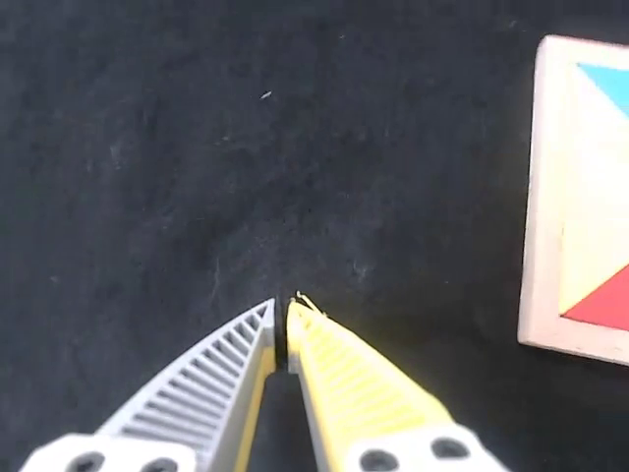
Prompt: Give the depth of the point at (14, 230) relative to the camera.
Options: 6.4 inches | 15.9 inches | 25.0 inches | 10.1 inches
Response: 6.4 inches

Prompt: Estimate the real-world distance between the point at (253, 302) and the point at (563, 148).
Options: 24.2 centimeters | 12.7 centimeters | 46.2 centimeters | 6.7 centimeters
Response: 12.7 centimeters

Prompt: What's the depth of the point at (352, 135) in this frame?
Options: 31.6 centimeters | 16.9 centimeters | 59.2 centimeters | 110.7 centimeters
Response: 16.9 centimeters

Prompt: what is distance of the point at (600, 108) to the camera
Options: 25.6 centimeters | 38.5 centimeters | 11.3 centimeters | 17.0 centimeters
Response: 17.0 centimeters

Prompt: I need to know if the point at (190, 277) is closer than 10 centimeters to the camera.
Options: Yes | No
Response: No

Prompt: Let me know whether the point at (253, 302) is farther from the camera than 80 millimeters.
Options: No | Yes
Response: Yes

